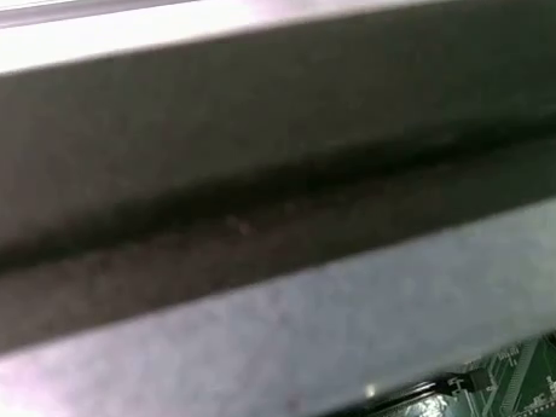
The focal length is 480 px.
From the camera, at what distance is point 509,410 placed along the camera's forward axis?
17.1 cm

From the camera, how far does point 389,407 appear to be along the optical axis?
0.16 metres

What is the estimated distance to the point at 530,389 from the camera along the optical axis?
0.570ft

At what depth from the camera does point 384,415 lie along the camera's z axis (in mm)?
163
